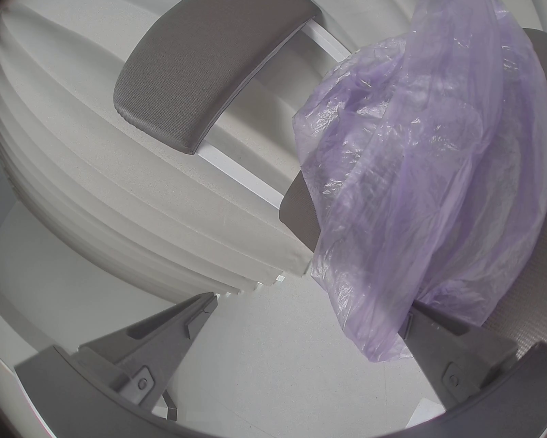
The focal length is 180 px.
Query: The spot at (x=277, y=180) and the spot at (x=226, y=168): which one is nearer to the camera?
Result: The spot at (x=226, y=168)
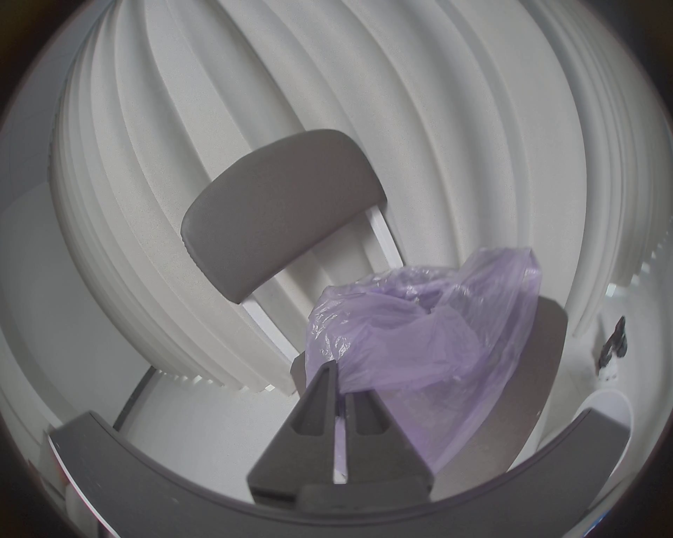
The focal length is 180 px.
Query: The spot at (x=219, y=263) and the spot at (x=256, y=365): which one is nearer to the camera?
Result: The spot at (x=219, y=263)
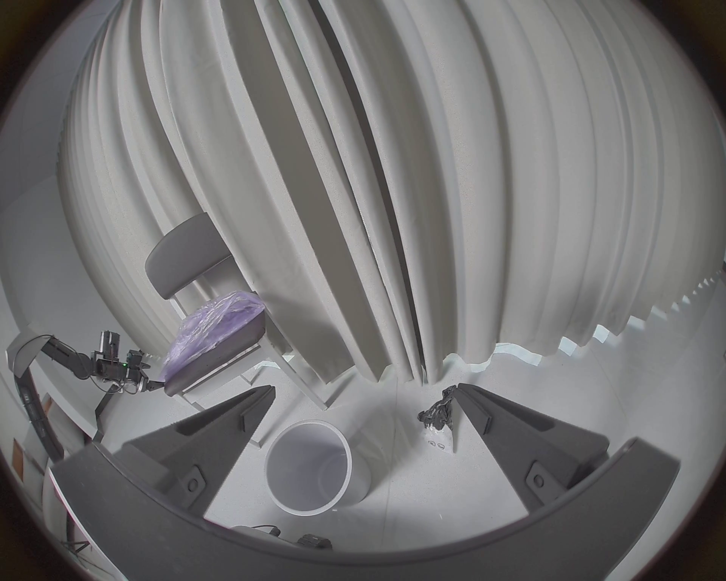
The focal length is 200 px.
Query: The spot at (x=363, y=293) and the spot at (x=389, y=238): which one is nearer to the camera?
Result: The spot at (x=389, y=238)
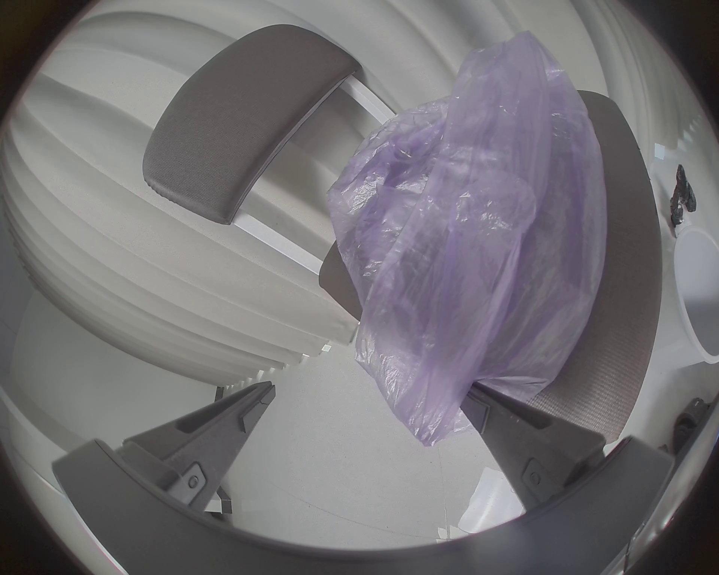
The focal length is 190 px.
Query: The spot at (x=349, y=303) and the spot at (x=302, y=355): which one is nearer to the camera?
Result: The spot at (x=349, y=303)
